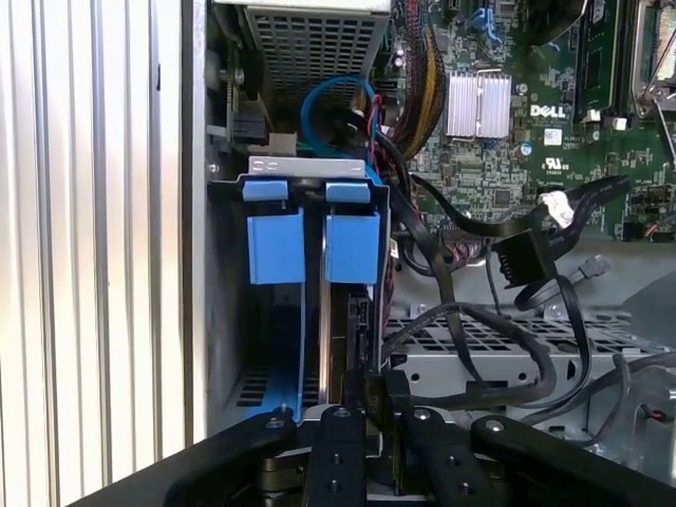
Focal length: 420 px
Prompt: What's the distance between the disk near (x=341, y=332) and the point at (x=22, y=486)? A rough figure will do. Answer in a sentence.
Response: The disk near (x=341, y=332) and the point at (x=22, y=486) are 32 cm apart.

Prompt: For this image, determine the depth of the point at (x=357, y=76). A rough figure will do. Answer in a sentence.
Response: The point at (x=357, y=76) has a depth from the camera of 20 cm.

Prompt: Compared with the point at (x=172, y=275), is the disk near (x=341, y=332) closer to the camera? Write 1 for yes and 0 for no.
Response: 1

